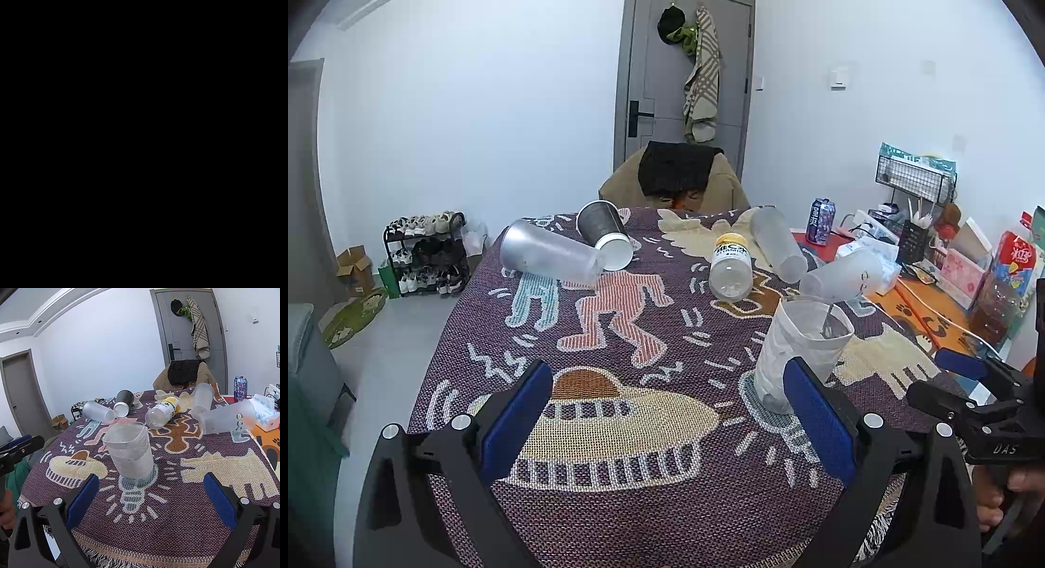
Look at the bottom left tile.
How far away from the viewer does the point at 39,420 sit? 218.9 cm.
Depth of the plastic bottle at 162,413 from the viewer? Its depth is about 36.6 cm.
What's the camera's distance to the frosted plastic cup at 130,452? Close to 18.6 cm.
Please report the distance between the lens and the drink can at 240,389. Roughly 42.4 cm from the viewpoint.
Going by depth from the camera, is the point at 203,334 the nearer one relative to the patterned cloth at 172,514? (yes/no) No
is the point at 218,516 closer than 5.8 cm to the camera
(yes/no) No
